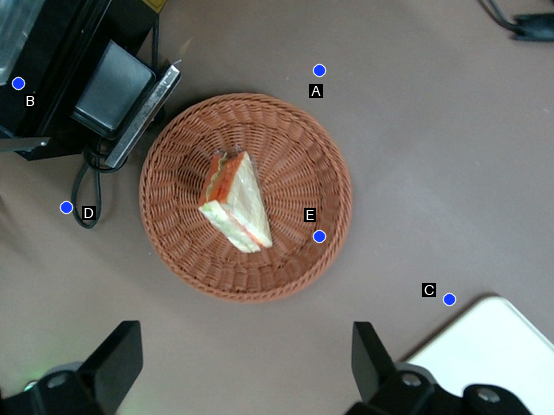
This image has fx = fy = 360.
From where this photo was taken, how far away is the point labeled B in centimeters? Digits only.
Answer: 39.1
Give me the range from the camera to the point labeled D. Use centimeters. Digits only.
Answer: 56.3
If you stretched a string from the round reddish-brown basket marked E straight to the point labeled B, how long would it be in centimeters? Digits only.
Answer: 41.0
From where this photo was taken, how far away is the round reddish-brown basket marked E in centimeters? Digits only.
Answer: 52.4
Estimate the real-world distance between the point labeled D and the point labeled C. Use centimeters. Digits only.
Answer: 62.5
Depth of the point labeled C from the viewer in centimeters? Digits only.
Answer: 56.8
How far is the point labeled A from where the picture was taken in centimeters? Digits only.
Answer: 50.0
